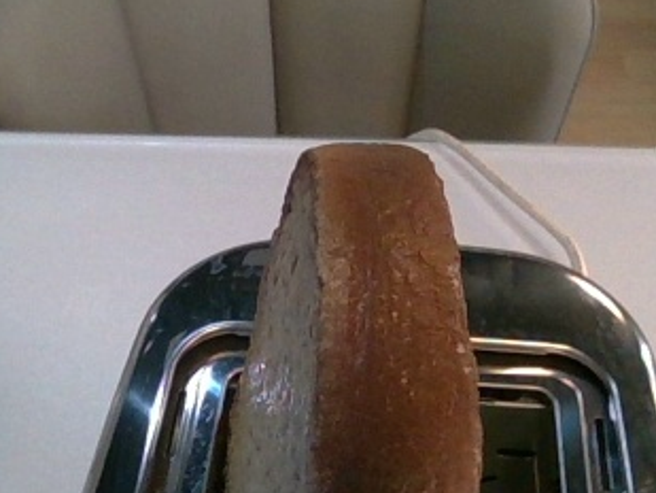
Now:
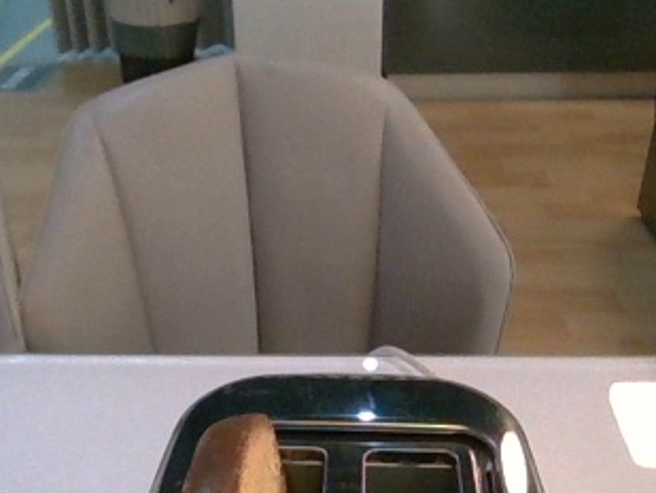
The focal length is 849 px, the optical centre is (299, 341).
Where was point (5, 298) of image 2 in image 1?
out of view
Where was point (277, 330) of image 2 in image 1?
[298, 91]
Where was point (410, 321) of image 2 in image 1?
[460, 88]
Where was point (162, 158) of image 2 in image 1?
out of view
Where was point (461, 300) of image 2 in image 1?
[526, 62]
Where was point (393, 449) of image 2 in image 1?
hidden
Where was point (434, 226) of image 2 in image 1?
out of view
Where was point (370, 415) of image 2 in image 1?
hidden
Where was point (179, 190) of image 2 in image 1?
out of view
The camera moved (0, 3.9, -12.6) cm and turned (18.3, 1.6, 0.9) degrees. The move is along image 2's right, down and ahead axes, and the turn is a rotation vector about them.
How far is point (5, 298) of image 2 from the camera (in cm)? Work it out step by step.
Same point in image 1: out of view, so can't triangulate
Estimated depth ~ 77.5 cm
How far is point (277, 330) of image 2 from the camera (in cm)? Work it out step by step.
Same point in image 1: (298, 91)
Lens distortion: small
With the camera's turn undone = (298, 91) rotated by (-18.3, -1.6, -0.9) degrees = (273, 369)
Shift in y = 369 - 330 = 39 px
Pixels from centre = 369 - 341 = 28 px
Depth = (focal length * move down - pixels from centre * move ahead) / shift = (849 * 3.9 - 28 * (-12.6)) / 39 = (3311.1 - (-352.8)) / 39 = 3663.9 / 39 = 93.9 cm
